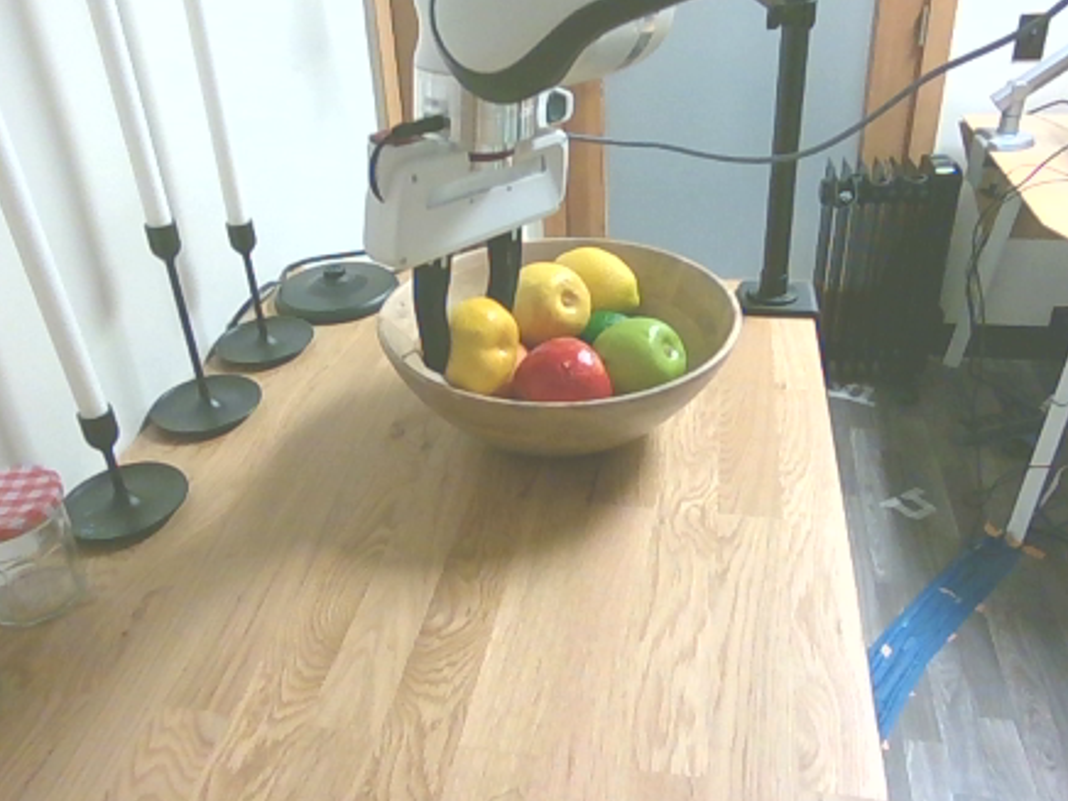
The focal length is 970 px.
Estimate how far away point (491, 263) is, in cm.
77.8
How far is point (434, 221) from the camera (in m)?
0.673
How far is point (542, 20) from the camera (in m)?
0.509
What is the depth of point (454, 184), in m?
0.682
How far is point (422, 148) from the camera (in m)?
0.661
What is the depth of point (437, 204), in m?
0.670
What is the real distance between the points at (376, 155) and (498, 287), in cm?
18.6
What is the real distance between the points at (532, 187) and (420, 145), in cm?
12.3
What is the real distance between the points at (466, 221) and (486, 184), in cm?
3.3
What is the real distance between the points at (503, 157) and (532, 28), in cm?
18.2
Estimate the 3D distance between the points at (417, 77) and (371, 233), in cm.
11.3
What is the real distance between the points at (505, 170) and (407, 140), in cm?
9.7
